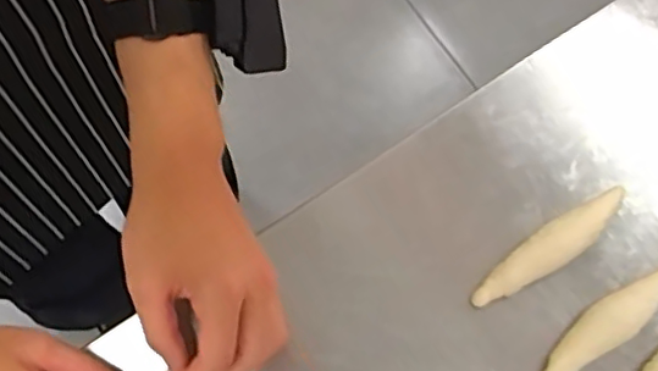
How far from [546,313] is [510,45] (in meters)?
1.109

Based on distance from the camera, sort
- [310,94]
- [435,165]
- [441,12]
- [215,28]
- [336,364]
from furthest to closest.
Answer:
[441,12] → [310,94] → [435,165] → [336,364] → [215,28]

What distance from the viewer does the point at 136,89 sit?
413 millimetres

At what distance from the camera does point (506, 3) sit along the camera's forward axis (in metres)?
1.579

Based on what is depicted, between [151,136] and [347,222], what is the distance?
6.02 inches

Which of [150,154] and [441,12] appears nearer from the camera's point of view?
[150,154]

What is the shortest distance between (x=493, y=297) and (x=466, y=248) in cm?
3.7

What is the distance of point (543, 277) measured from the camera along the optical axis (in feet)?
1.623

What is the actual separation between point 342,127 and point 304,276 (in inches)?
36.09

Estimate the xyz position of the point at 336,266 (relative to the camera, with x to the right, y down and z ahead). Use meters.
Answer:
(0.005, 0.055, 0.490)

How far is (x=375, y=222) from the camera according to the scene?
0.501 m

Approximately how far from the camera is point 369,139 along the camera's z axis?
53.93 inches

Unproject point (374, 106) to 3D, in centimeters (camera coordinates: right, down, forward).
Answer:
(8.7, -15.1, 139.2)

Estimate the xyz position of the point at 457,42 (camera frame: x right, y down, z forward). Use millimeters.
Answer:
(267, -298, 1514)

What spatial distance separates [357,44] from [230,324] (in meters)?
1.117

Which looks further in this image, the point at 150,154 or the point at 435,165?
the point at 435,165

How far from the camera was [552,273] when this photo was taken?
1.624 ft

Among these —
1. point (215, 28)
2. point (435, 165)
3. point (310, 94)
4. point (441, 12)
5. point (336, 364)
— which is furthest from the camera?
point (441, 12)

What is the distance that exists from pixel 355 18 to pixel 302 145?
11.57 inches

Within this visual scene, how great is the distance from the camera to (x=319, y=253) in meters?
0.492

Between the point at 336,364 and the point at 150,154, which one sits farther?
the point at 336,364

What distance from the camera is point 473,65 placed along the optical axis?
1.475 meters

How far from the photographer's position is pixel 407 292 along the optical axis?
1.595 ft
